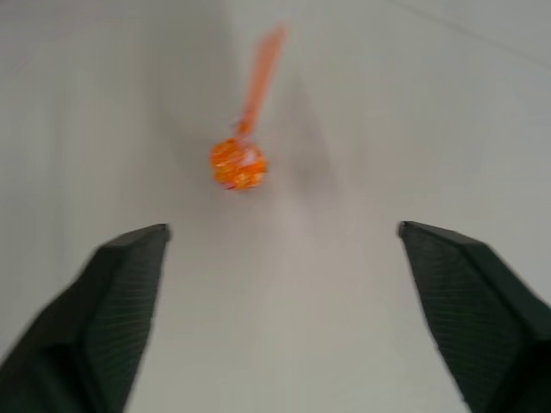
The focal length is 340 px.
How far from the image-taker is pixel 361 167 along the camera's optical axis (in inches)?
6.84

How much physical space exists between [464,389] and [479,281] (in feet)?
0.08

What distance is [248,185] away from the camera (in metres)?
0.17

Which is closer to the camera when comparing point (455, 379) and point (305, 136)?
point (455, 379)

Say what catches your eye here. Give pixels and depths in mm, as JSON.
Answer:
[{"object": "orange lollipop", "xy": [239, 164], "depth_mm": 176}]

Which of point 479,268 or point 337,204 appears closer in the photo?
point 479,268

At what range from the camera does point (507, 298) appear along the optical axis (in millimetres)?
61

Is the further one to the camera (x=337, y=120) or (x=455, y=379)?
(x=337, y=120)

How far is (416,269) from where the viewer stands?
0.09m

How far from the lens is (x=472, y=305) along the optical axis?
6.8 cm

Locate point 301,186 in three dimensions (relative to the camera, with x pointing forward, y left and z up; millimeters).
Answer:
(174, -16, 10)

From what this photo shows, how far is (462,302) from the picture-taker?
0.234 ft

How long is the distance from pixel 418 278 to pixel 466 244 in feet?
0.07

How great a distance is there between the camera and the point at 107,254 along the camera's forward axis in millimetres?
72

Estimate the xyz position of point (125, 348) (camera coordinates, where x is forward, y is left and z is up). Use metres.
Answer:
(0.069, 0.029, -0.029)

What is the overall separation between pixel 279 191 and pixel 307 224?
2.3 cm

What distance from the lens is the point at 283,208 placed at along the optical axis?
0.555 ft

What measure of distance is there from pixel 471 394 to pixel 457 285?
0.02m
